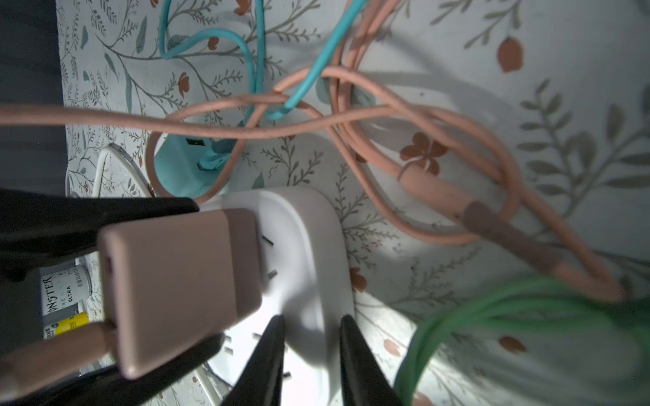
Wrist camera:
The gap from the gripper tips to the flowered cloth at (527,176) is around 9.2 centimetres.
